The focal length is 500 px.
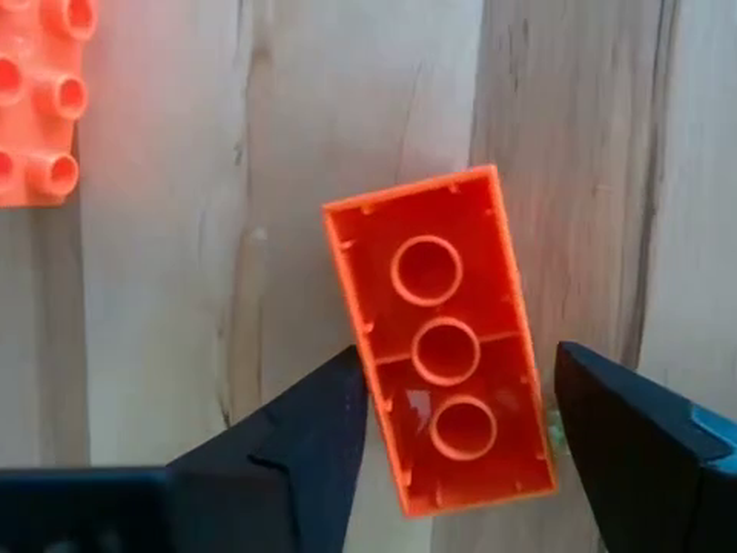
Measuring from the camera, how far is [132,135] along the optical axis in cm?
11.9

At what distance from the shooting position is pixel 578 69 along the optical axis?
0.103 meters

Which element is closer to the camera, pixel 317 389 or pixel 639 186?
pixel 317 389

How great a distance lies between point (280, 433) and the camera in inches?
2.69

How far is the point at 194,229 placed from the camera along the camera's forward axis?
12.1cm

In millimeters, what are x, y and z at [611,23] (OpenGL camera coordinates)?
(52, 54, -101)

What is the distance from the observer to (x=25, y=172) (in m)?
0.103

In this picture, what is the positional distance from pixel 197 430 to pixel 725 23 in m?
0.153

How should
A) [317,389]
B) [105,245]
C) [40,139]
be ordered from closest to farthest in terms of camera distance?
[317,389]
[40,139]
[105,245]

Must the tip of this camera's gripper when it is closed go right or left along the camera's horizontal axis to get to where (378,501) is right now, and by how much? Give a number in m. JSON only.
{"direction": "left", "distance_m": 0.019}

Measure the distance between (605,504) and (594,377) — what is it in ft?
0.069

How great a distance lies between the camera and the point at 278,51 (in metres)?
0.112

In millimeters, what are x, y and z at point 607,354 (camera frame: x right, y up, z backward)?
(56, -18, -112)

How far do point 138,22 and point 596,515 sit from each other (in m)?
0.137

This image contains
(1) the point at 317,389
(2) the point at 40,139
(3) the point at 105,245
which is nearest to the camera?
(1) the point at 317,389

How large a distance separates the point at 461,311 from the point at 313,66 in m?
0.063

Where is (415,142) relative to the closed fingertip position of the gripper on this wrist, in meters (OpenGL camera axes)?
(-0.012, 0.049, -0.003)

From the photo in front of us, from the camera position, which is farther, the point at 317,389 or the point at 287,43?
the point at 287,43

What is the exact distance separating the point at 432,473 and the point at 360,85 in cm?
8.4

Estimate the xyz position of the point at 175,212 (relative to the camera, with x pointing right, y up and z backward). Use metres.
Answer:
(-0.044, 0.015, -0.121)

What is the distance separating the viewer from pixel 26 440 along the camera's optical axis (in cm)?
13.6

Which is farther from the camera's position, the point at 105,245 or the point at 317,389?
the point at 105,245

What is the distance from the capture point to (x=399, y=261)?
9.1 cm

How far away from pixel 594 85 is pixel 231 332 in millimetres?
101

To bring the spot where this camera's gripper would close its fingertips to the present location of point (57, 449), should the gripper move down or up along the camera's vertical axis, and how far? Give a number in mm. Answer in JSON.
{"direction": "down", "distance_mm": 26}

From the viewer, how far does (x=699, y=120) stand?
0.101 m

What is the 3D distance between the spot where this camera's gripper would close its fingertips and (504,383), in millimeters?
14
